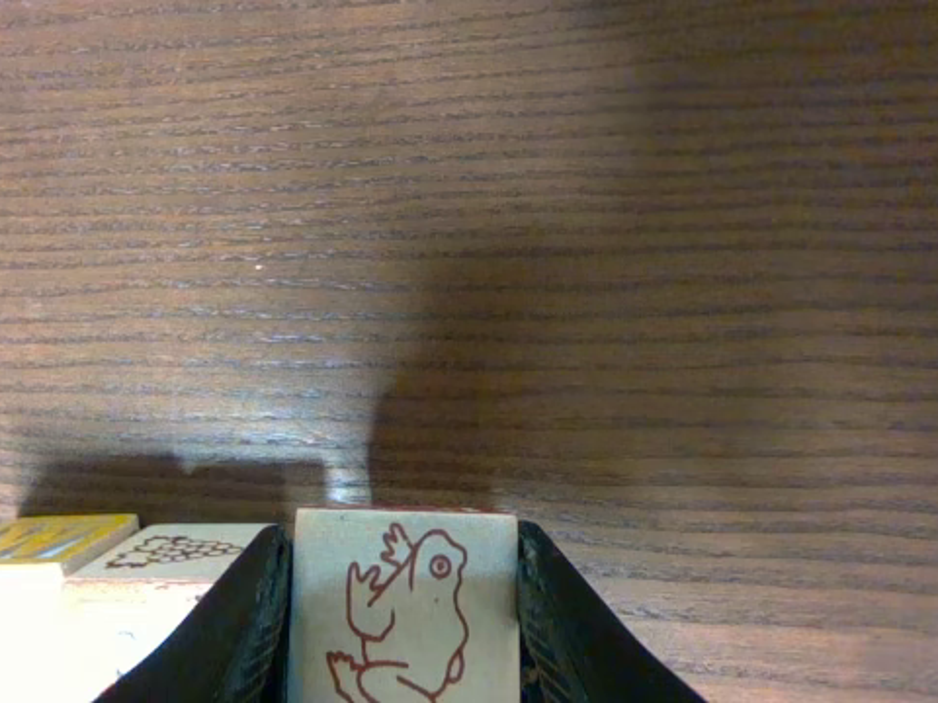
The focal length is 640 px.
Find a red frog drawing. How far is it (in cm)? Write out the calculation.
Location: (403, 608)
Edges: (346, 613), (462, 613)
Apparent size = 462 − 346 = 116 px
Actual size ≈ 1.5 cm
Distance from the camera = focal length × actual size ÷ apparent size = 640 × 1.5 ÷ 116 = 8.3 cm
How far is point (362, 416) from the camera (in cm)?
12.7
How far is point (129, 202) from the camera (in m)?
0.131
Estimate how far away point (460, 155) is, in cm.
12.3
